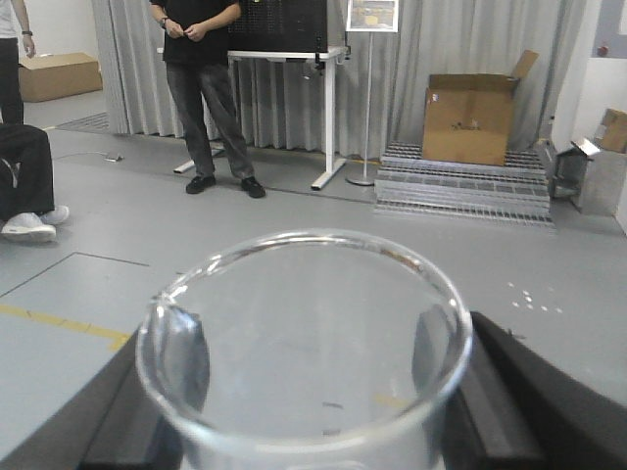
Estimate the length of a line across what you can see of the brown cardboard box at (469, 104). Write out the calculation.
True size ≈ 47.8 cm
Endpoints: (426, 101), (512, 108)
Size in pixels = √((512 - 426)² + (108 - 101)²) = 86 px
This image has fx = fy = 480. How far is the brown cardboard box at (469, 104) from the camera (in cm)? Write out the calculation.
Distance from the camera = focal length · true size / size in pixels = 480 · 47.8 / 86 = 266.8 cm
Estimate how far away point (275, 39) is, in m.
2.914
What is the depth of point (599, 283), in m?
2.090
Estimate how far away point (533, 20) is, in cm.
305.0
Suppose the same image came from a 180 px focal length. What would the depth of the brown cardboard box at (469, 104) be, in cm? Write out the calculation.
Distance from the camera = focal length · true size / size in pixels = 180 · 47.8 / 86 = 100.0 cm
